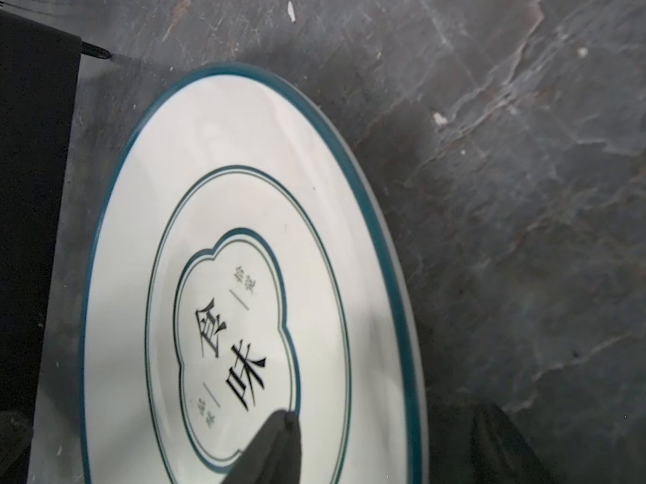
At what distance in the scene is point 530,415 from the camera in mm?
89

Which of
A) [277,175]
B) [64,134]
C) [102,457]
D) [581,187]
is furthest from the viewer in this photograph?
[64,134]

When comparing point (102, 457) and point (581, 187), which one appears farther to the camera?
point (102, 457)

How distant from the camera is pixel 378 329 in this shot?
4.03 inches

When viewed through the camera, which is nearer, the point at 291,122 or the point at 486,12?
the point at 486,12

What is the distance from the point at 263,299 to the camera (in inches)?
6.00

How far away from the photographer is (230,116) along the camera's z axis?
148 millimetres

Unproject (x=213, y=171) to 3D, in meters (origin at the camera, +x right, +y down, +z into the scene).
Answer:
(-0.043, -0.028, 0.172)

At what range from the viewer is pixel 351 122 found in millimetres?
129

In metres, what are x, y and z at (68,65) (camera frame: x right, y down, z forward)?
(-0.147, -0.099, 0.254)

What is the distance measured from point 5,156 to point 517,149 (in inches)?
10.41

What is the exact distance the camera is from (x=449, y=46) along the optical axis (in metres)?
0.102

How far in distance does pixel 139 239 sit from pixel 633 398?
200 mm

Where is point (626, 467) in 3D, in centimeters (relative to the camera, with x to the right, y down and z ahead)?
(5.9, 4.1, 7.5)

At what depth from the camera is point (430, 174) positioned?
0.351 feet

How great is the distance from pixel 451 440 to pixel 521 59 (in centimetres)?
9.0

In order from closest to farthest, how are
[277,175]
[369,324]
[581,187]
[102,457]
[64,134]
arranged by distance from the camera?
[581,187], [369,324], [277,175], [102,457], [64,134]

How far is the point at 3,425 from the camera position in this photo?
0.203m

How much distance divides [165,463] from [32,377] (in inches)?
4.74

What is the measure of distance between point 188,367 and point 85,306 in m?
0.072

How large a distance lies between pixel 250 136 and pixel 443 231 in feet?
0.255

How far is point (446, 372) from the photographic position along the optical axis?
0.342ft

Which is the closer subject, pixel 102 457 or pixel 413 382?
pixel 413 382
